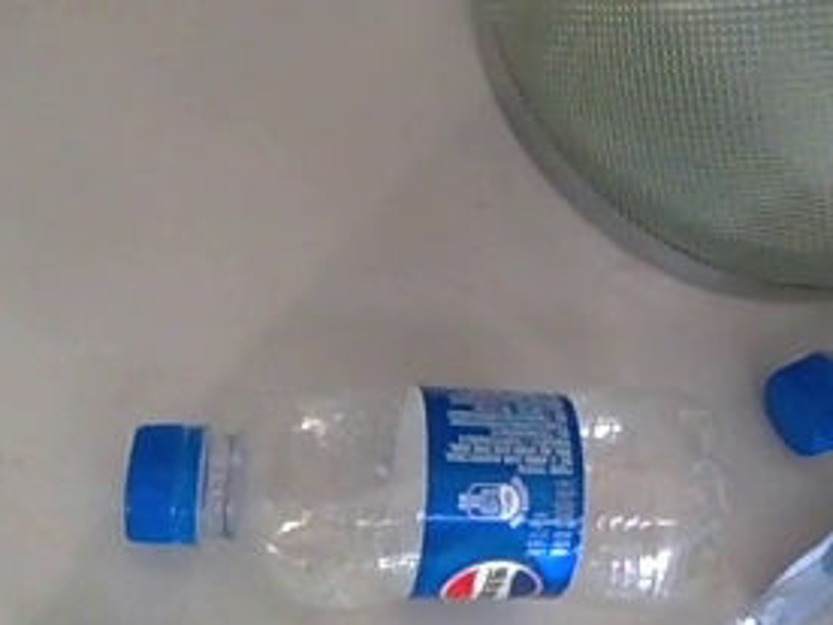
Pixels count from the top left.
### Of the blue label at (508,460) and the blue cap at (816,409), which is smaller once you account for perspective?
The blue cap.

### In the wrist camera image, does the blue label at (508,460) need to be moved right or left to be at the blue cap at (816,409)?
Right.

